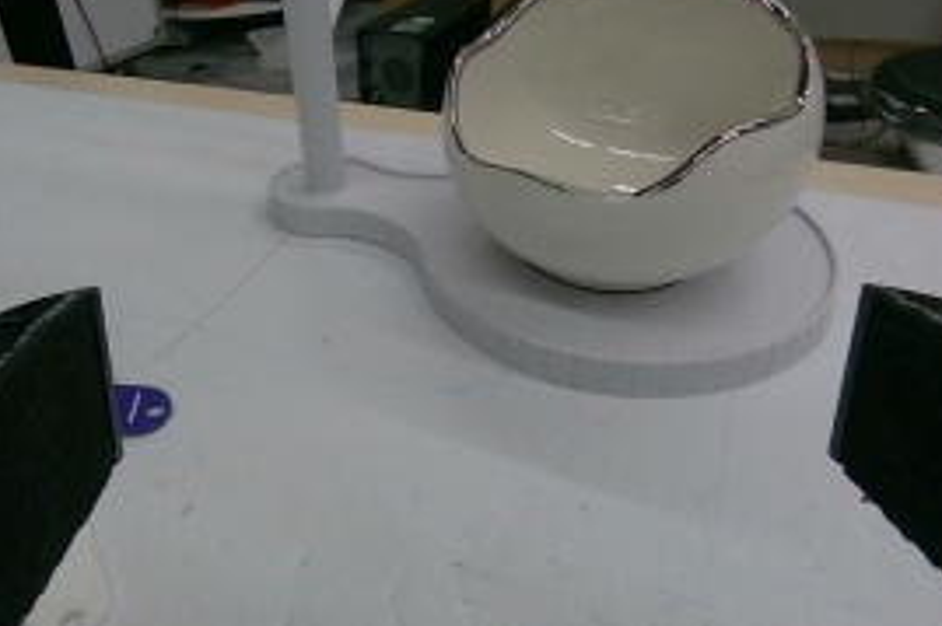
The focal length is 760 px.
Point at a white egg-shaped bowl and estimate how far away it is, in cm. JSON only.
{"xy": [635, 92], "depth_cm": 32.0}
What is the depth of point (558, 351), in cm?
26.6
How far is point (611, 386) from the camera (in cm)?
26.3
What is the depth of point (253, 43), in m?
2.692
